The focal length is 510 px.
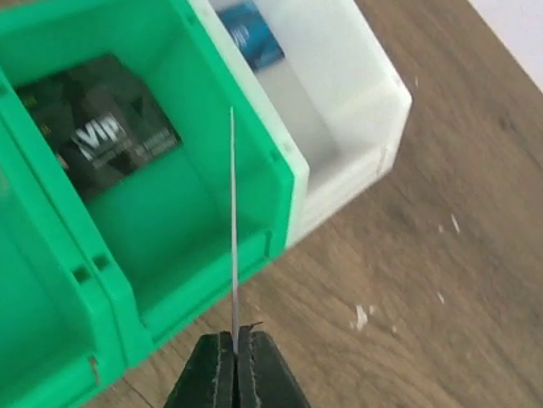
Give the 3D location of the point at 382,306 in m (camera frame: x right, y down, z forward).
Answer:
(0.084, 0.078, 0.403)

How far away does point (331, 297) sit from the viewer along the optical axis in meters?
0.380

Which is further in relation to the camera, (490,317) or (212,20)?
(490,317)

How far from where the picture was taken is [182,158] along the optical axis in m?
0.338

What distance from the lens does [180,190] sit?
332mm

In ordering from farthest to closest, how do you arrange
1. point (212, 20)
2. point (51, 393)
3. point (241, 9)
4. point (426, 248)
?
point (426, 248)
point (241, 9)
point (212, 20)
point (51, 393)

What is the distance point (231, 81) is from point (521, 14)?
0.409m

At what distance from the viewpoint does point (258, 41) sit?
389mm

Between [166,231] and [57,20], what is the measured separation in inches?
5.54

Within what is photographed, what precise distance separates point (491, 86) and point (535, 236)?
15.9 centimetres

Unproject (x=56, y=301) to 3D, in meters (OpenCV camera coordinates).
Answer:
(-0.116, 0.053, 0.270)

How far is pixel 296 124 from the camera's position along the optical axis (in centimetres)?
39.6

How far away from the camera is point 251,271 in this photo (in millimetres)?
312

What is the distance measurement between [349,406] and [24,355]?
22.0cm

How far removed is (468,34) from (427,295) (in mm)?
289

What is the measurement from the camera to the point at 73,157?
29.2 cm

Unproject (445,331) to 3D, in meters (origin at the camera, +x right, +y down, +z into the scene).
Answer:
(0.141, 0.103, 0.431)

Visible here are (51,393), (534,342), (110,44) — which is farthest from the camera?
(534,342)

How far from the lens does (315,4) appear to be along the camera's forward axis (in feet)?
1.177

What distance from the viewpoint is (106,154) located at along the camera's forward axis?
0.303m

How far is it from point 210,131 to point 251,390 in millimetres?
251

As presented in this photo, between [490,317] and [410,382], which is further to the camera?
[490,317]
